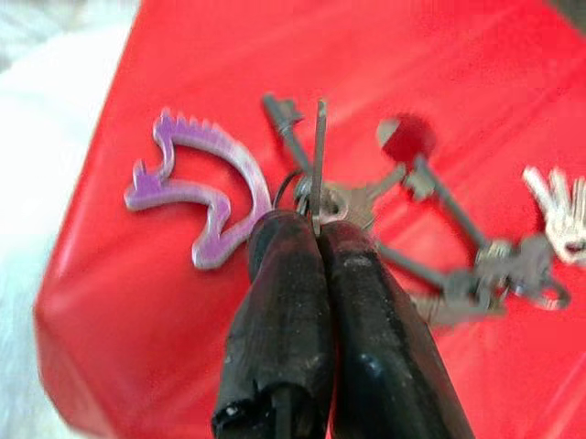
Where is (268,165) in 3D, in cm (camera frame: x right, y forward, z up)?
(-0.9, 14.3, 1.9)

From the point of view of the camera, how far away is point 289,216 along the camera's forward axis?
0.290 feet

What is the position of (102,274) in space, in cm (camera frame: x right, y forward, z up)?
(-6.1, 11.7, -1.9)

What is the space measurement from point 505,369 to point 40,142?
60.9 cm

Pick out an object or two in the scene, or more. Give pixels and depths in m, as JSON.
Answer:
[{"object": "purple keychain charm", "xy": [197, 187], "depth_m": 0.131}]

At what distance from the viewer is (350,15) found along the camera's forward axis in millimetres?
178

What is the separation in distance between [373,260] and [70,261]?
3.85 inches

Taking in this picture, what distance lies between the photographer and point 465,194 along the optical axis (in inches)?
6.16

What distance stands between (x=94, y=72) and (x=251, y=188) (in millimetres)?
567

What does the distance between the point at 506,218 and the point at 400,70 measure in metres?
0.082

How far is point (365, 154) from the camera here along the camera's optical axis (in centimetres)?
15.3

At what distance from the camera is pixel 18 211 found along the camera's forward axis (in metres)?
0.493

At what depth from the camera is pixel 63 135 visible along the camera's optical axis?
0.535 m

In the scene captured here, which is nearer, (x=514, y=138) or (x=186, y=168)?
(x=186, y=168)

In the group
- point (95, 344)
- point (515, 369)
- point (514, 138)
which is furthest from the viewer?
point (514, 138)

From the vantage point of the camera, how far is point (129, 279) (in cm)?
11.8

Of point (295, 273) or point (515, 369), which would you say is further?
point (515, 369)

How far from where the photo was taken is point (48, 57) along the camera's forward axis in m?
0.563
